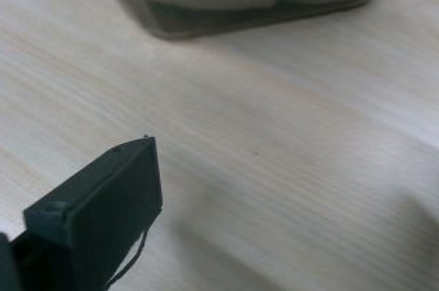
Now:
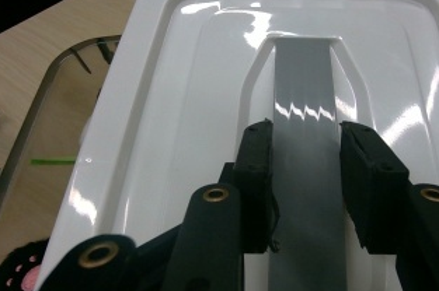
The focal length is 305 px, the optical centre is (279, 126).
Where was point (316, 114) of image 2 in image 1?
out of view
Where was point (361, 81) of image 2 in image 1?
out of view
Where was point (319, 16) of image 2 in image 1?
out of view
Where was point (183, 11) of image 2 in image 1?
out of view
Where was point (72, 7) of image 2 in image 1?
out of view
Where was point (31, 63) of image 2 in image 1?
out of view
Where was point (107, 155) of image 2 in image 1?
out of view
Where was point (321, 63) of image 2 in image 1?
out of view
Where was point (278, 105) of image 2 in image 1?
out of view
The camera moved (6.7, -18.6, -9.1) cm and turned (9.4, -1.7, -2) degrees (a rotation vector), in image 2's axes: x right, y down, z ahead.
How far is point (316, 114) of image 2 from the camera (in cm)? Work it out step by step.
Match in image 1: out of view, so can't triangulate
Depth ≈ 11.9 cm
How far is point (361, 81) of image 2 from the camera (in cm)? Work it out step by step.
Match in image 1: out of view, so can't triangulate
Depth ≈ 13.6 cm
